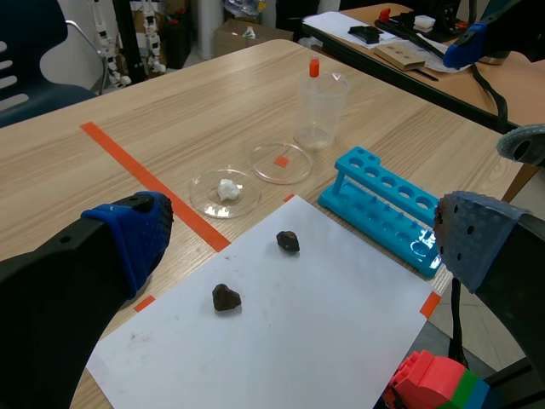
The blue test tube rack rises seventy-four millimetres from the tabletop.
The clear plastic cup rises one hundred five millimetres from the tabletop.
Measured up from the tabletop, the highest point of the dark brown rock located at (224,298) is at twenty millimetres.
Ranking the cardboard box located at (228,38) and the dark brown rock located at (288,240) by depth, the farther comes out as the cardboard box.
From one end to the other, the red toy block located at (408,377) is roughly forty-three millimetres.
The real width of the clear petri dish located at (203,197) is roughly ninety-one millimetres.
